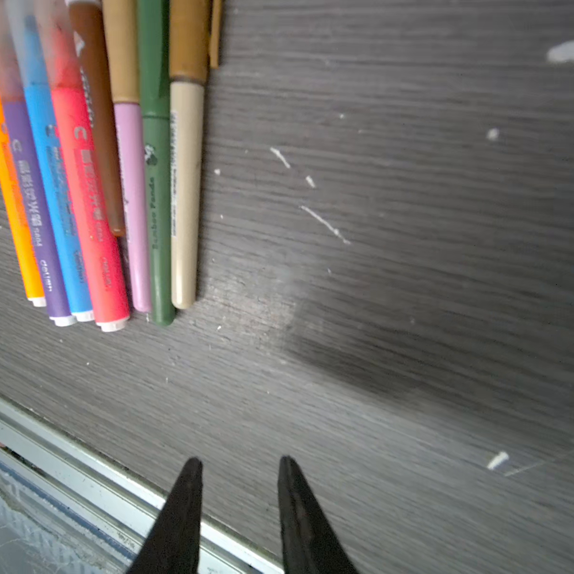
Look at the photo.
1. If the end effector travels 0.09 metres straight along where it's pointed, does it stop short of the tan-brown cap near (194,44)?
no
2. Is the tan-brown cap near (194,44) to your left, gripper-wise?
yes
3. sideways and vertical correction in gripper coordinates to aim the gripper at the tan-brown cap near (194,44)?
left: 0.015 metres and up: 0.108 metres
